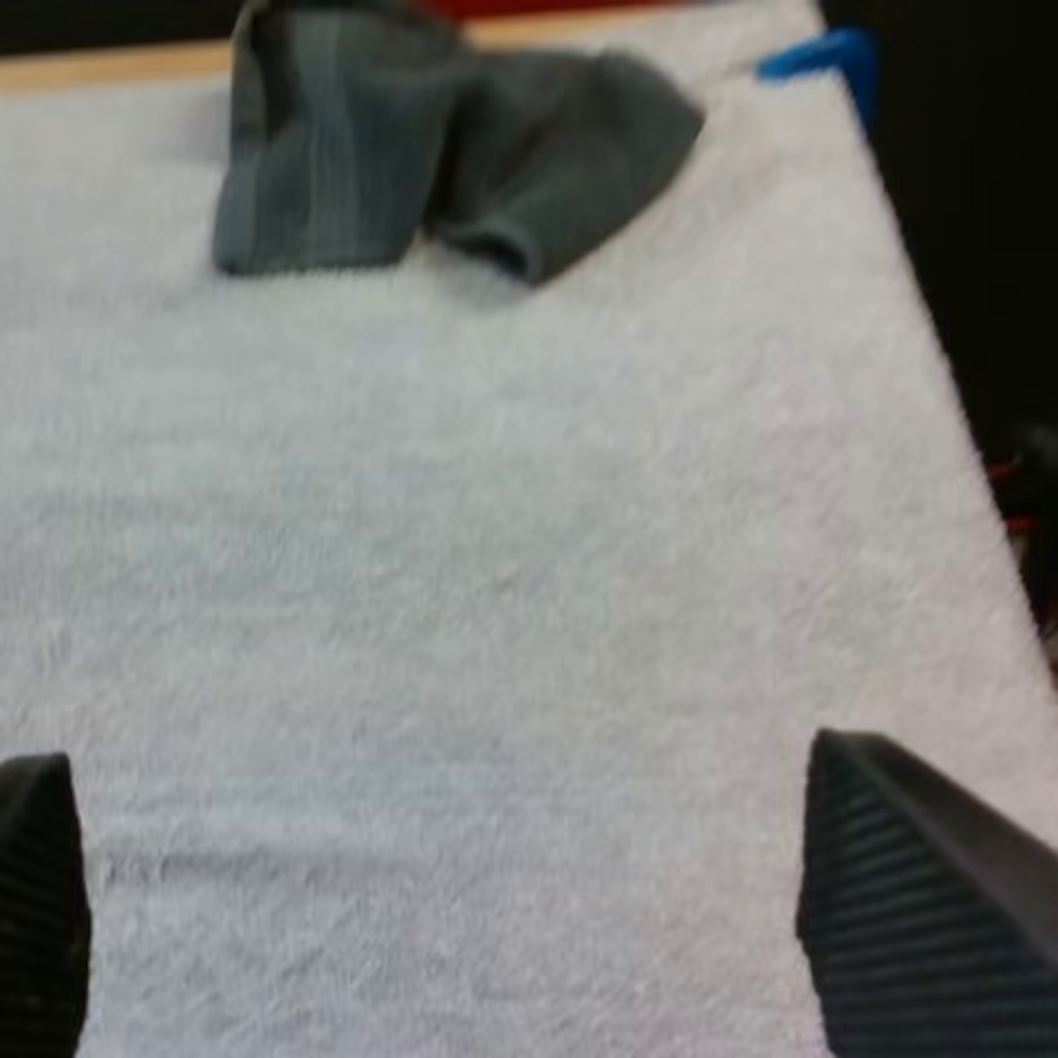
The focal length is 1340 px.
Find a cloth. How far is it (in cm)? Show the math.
Position in the image: (375, 131)
Edges: (233, 134), (689, 147)
Size in pixels = √((689 - 233)² + (147 - 134)²) = 456 px
True size ≈ 19.9 cm
Depth = focal length · true size / size in pixels = 1340 · 19.9 / 456 = 58.5 cm
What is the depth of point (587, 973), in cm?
33.5
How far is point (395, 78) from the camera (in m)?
0.547
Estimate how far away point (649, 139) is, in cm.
54.5
